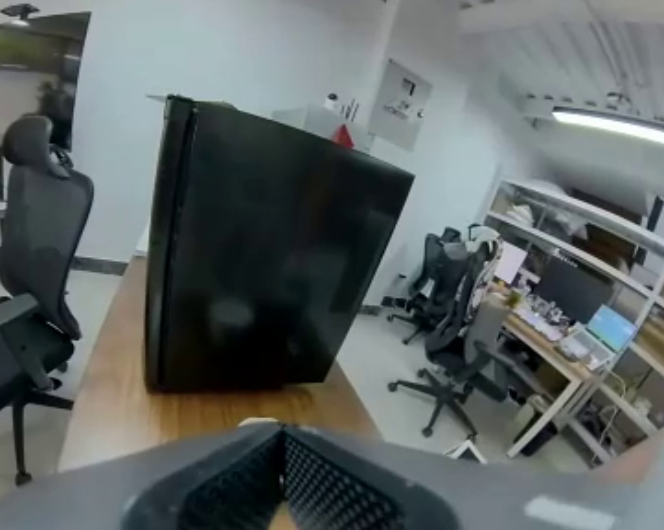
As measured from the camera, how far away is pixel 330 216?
1.346ft

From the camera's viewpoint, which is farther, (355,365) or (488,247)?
(355,365)

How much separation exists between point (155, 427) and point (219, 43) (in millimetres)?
2079

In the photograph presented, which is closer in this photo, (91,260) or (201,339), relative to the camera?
(201,339)

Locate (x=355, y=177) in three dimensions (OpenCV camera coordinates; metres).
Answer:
(0.036, -0.126, 0.402)

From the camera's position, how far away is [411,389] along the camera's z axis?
6.358 ft

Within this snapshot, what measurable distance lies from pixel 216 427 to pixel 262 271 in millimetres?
290

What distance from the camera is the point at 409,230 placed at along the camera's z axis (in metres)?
2.68

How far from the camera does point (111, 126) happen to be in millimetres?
1344

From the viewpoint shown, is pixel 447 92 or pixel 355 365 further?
pixel 447 92

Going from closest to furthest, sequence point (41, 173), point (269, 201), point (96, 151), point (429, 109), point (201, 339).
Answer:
point (269, 201) < point (201, 339) < point (41, 173) < point (96, 151) < point (429, 109)

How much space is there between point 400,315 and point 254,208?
281.9cm

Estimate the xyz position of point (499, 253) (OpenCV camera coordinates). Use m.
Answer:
(0.952, -0.077, 1.531)

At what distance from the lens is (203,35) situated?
1.39 m

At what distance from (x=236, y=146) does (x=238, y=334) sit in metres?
0.29

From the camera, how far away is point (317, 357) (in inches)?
21.37

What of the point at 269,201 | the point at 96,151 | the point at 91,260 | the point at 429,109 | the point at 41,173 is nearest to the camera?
the point at 269,201

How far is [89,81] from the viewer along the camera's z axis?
1166mm

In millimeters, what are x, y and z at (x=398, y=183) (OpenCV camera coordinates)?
(106, -129, 442)

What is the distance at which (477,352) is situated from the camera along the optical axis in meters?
1.48

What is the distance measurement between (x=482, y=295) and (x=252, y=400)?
151.5 cm

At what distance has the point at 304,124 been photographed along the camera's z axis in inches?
56.70

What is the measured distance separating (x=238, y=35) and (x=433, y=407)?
2.84 metres
